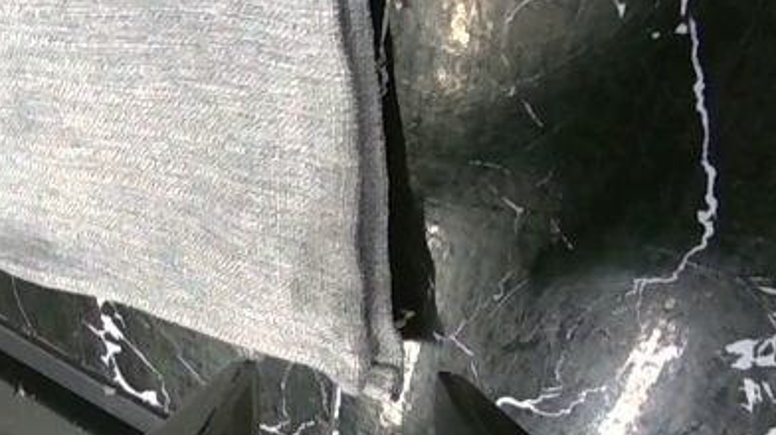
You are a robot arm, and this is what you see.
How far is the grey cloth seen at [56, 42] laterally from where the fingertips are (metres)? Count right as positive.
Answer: -0.062
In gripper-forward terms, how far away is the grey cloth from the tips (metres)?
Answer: 0.069
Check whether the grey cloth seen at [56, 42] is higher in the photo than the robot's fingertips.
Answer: yes
